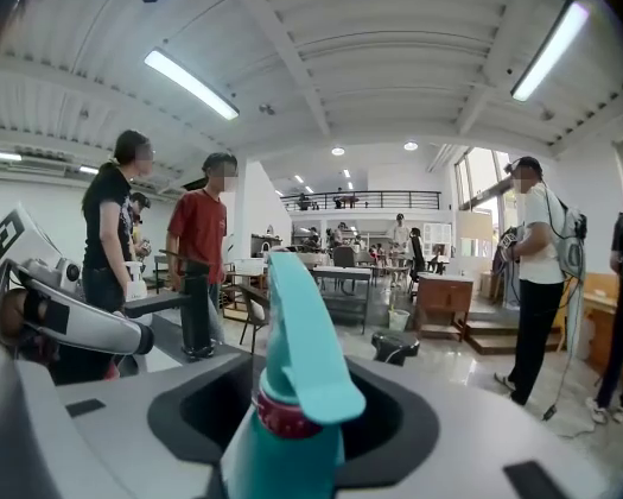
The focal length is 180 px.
camera to the point at (248, 175) distance pls
In m, please. Just the number.
2.98
Is the point at (411, 302) less than 1.1 metres out from the lens? Return a boolean.
False
Estimate the distance between the camera and the point at (266, 137). In m, please. Just the number.
2.69
